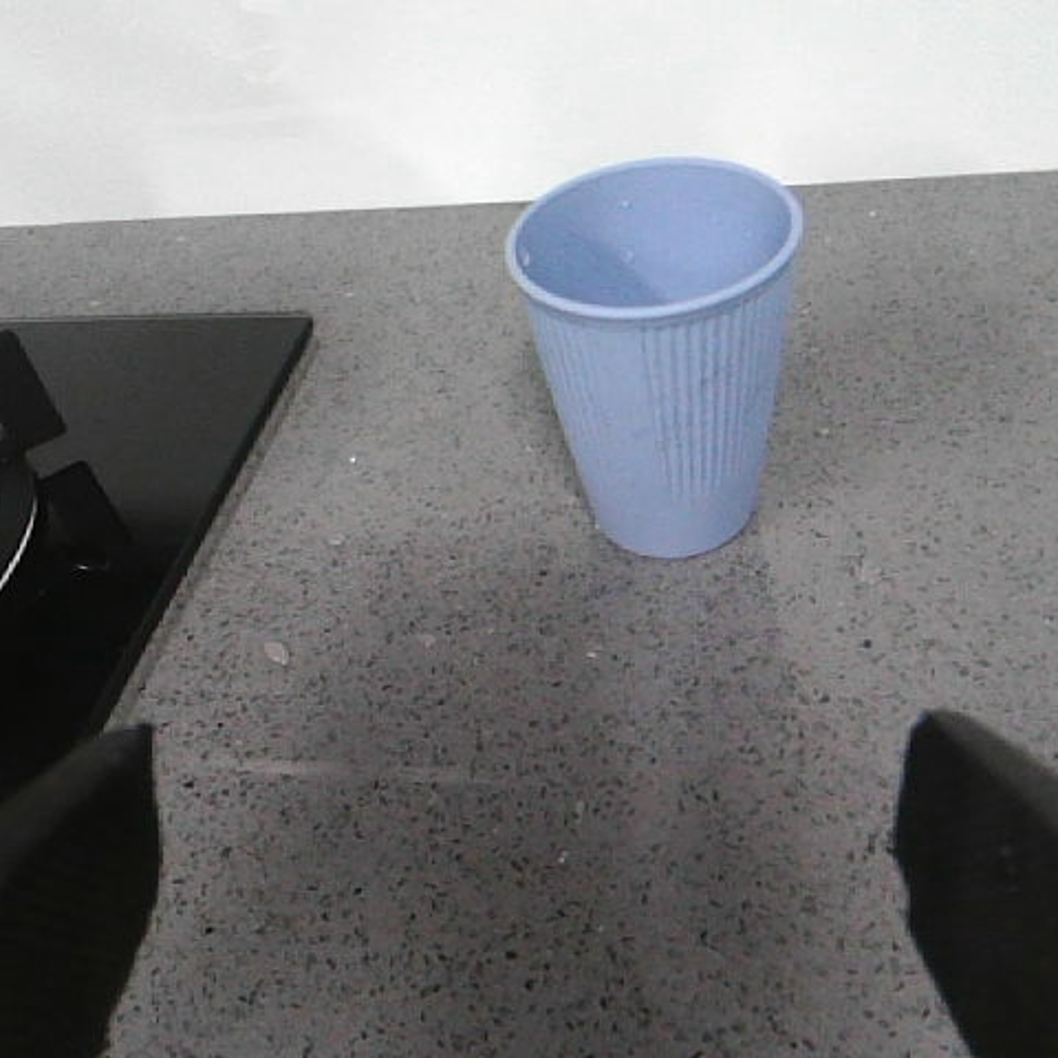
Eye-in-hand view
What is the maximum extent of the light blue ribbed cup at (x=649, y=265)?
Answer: About 11.8 centimetres
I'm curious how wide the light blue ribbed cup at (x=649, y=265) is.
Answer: About 7.1 centimetres
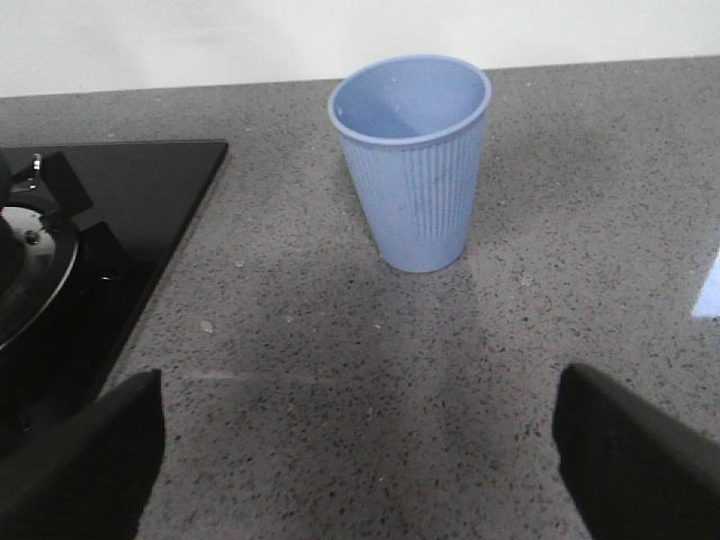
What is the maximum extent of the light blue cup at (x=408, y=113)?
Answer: About 11.7 centimetres
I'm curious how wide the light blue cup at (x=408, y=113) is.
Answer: About 7.2 centimetres
